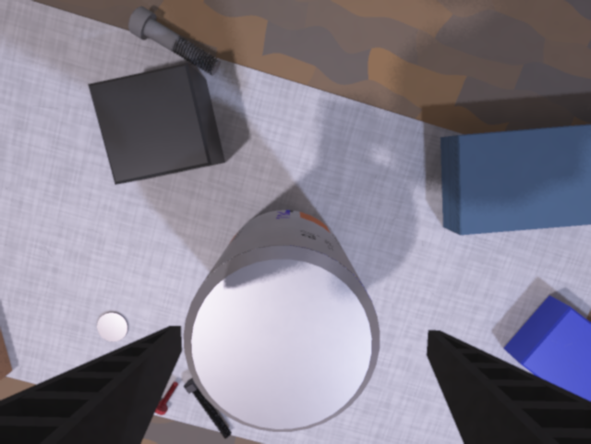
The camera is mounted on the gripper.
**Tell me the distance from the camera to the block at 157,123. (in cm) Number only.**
20.6

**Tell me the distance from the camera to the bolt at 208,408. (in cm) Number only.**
27.4

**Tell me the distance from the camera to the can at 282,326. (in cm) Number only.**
15.8

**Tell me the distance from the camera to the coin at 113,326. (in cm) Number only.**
27.0

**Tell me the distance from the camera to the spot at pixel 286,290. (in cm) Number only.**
15.6

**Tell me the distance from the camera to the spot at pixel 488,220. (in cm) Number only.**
23.6

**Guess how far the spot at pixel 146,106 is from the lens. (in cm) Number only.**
20.5

